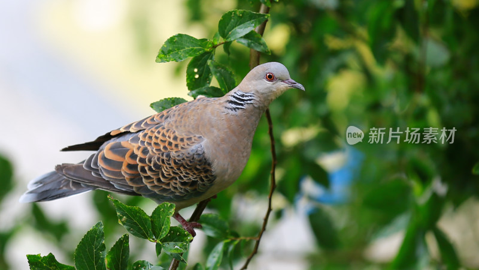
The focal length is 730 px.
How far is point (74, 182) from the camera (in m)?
0.80
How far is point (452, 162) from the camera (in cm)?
102.1
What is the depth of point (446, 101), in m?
1.01
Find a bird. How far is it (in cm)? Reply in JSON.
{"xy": [173, 148], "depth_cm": 74.1}
